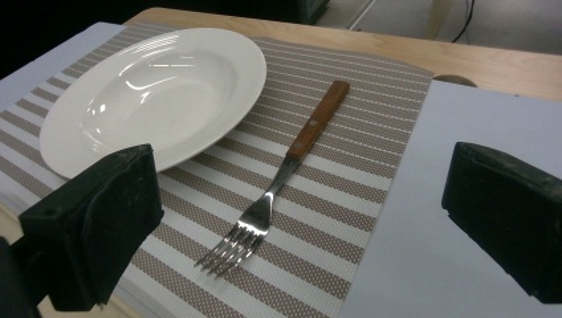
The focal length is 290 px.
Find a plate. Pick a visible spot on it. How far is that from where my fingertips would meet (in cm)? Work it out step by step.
Where the fingertips would meet: pixel (303, 175), depth ≈ 11.2 cm
Plate: pixel (166, 96), depth ≈ 30.9 cm
Forward = object depth − fingertip depth = 30.9 − 11.2 = 19.7 cm
Right of the fingertips ≈ -13.2 cm
Down from the fingertips ≈ -7.4 cm
Distance = √(forward² + right² + down²) = √(19.7² + (-13.2)² + (-7.4)²) = 24.8 cm
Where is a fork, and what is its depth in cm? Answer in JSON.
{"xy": [236, 247], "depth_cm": 19.6}
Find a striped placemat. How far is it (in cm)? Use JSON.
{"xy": [292, 281], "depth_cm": 17.6}
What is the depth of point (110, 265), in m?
0.066
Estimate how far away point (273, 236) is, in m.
0.196
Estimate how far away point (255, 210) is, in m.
0.209
